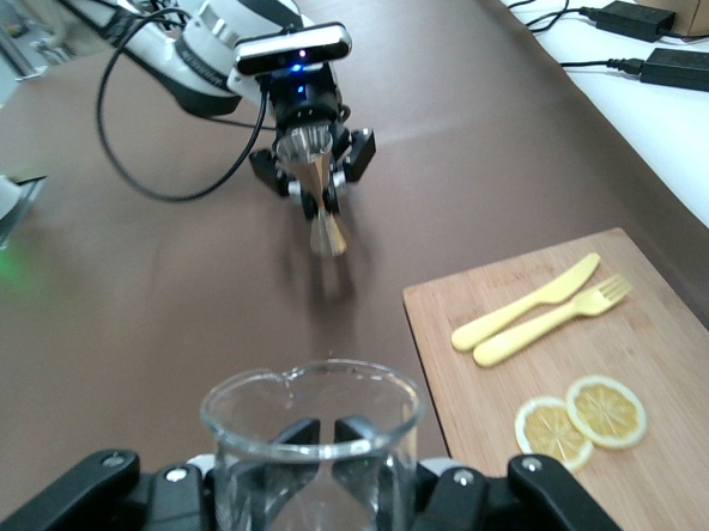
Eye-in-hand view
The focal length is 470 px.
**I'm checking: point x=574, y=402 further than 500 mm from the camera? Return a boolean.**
false

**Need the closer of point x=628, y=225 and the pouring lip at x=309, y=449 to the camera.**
the pouring lip at x=309, y=449

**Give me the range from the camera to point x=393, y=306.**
501 mm

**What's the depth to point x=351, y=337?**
487 mm

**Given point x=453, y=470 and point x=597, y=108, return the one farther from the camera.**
point x=597, y=108

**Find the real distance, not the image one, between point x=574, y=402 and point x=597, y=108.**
461 mm

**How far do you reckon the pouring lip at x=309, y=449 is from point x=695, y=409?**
374 mm

